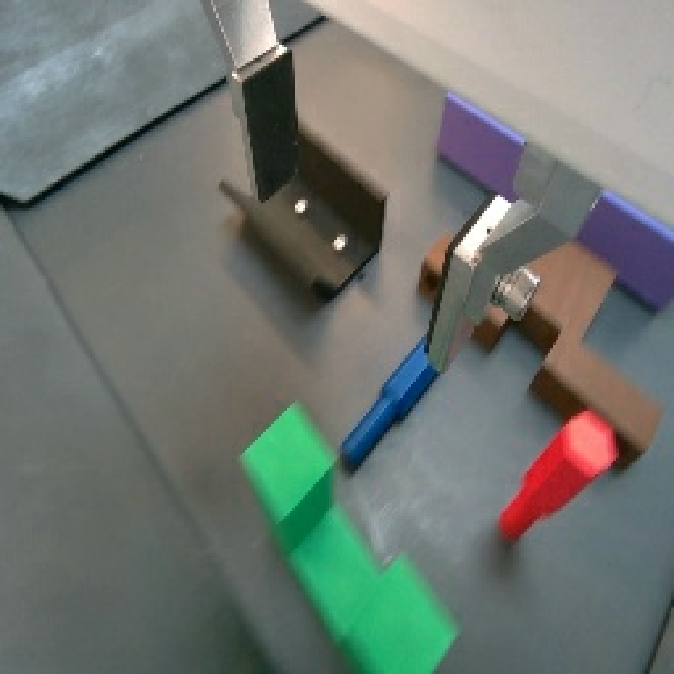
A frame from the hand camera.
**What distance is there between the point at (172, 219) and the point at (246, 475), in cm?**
21.1 centimetres.

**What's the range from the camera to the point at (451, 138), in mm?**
408 millimetres.

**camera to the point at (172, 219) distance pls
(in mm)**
393 millimetres.

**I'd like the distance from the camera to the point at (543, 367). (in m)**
0.291 metres.

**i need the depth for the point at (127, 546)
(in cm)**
22.9 centimetres.

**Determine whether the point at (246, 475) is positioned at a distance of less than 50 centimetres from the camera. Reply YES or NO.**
YES.

